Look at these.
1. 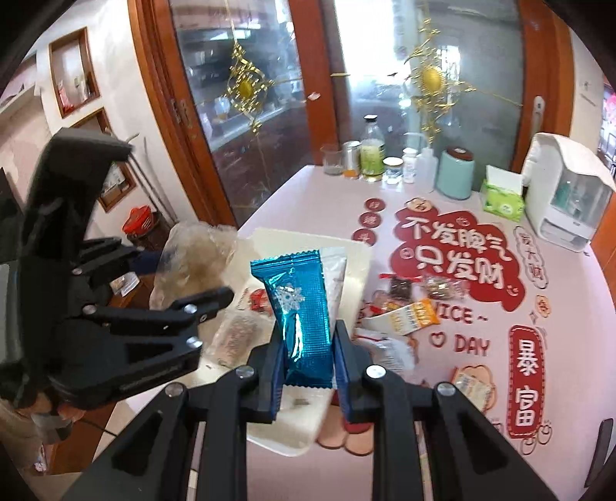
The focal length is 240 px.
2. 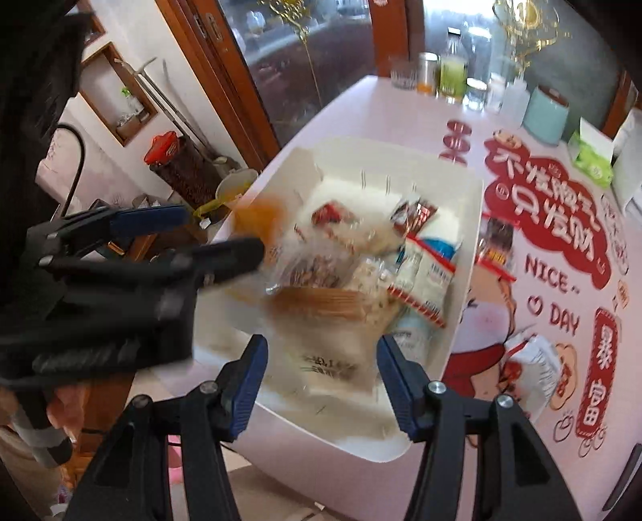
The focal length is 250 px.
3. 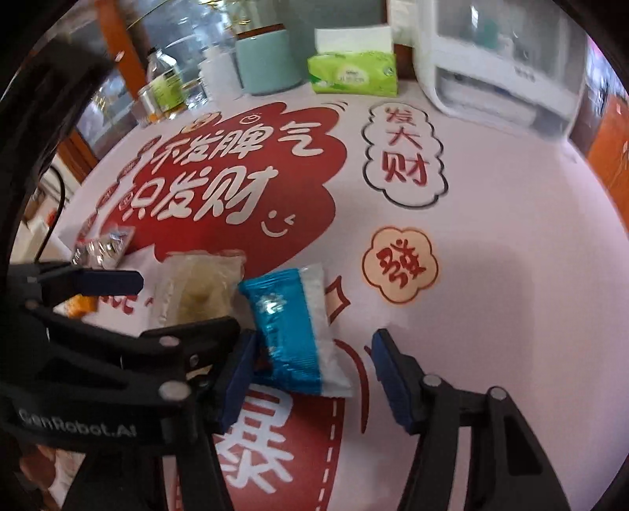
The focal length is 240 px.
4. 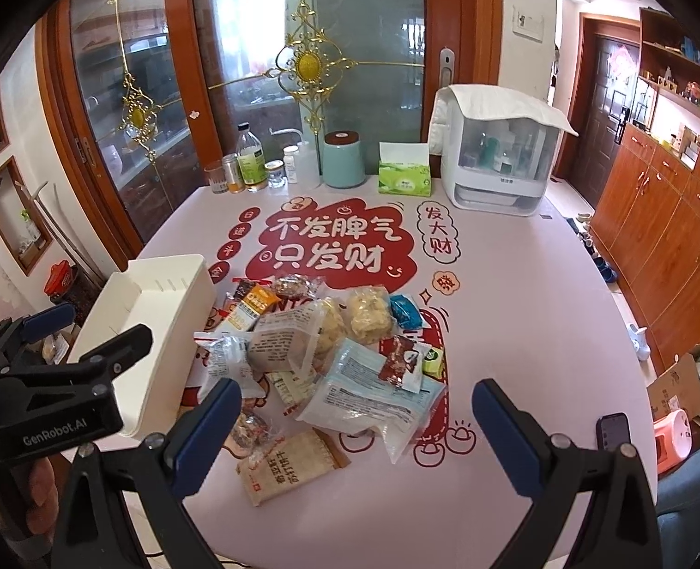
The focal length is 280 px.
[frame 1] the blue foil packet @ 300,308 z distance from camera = 10.9 cm.
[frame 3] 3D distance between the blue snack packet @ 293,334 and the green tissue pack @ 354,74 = 35.2 cm.
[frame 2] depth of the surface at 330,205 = 31.0 cm.
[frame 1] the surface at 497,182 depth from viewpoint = 47.6 cm.
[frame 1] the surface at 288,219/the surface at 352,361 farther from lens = The surface at 288,219.
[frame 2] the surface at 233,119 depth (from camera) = 94.0 cm.
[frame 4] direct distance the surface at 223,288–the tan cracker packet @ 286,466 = 34.4 cm.
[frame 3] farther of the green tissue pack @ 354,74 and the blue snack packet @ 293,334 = The green tissue pack.
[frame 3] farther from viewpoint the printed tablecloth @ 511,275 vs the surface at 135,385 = The printed tablecloth @ 511,275.
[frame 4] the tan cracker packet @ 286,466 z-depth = 27.6 cm.
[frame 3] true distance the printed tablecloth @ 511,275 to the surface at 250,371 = 17.5 cm.
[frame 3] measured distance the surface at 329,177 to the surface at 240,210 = 8.0 cm.
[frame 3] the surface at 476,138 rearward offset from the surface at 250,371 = 11.4 cm.
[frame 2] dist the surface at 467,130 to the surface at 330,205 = 36.7 cm.
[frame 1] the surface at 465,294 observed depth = 36.6 cm.
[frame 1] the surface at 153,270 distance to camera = 16.2 cm.
